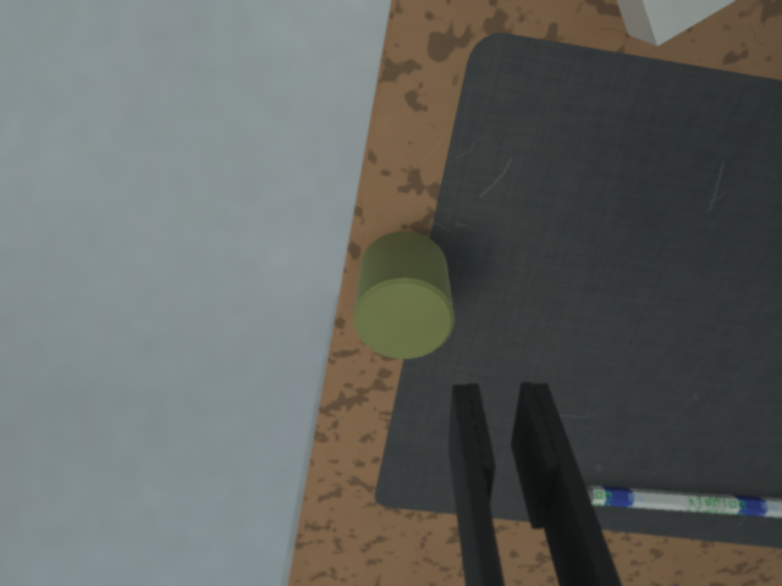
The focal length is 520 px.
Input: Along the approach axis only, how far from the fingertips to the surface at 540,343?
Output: 0.103 m
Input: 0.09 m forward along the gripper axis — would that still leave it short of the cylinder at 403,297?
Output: no
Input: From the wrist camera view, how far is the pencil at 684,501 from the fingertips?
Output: 0.241 m
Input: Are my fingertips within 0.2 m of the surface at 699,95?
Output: yes
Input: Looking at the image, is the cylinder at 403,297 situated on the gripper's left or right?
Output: left
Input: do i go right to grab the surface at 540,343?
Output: yes
